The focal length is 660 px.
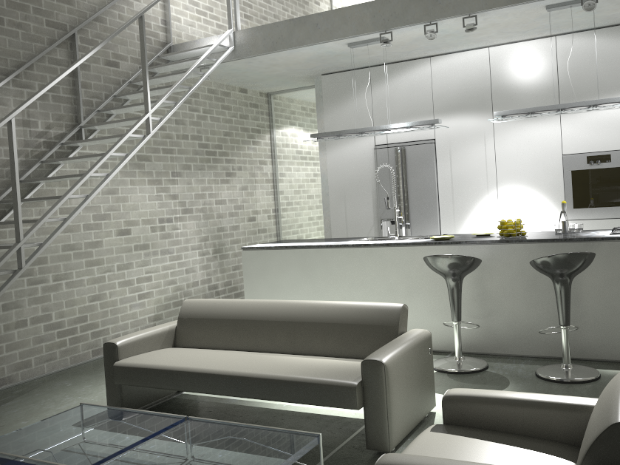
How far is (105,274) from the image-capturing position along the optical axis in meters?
6.54

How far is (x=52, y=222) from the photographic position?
5.99 m

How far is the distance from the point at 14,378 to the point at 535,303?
174 inches

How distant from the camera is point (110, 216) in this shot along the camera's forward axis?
6.63m

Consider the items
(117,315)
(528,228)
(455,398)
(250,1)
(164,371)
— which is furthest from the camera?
(250,1)

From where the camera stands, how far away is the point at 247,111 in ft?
29.2

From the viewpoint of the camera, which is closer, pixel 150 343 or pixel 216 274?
pixel 150 343

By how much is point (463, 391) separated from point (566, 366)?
2335 millimetres

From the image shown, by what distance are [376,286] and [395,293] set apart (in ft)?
0.63

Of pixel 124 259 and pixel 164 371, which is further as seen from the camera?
pixel 124 259

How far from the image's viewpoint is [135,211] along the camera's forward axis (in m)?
6.95

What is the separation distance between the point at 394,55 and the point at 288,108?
224 centimetres

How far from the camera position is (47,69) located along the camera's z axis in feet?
19.6

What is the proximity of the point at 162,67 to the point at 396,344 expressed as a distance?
14.6ft

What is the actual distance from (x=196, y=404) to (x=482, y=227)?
13.4ft

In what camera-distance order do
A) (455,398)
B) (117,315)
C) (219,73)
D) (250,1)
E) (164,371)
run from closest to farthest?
(455,398) < (164,371) < (117,315) < (219,73) < (250,1)

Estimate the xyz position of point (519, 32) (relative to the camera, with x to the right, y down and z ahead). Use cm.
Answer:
(216, -206, 676)

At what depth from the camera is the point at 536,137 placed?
7.11m

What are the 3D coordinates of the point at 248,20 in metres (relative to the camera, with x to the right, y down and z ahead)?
(-0.85, -2.95, 9.02)

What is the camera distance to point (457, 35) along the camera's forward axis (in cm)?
667

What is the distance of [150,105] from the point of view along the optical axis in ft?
19.2

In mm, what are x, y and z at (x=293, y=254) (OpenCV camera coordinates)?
(-168, 217, 6455)

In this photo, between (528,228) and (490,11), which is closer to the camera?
(490,11)
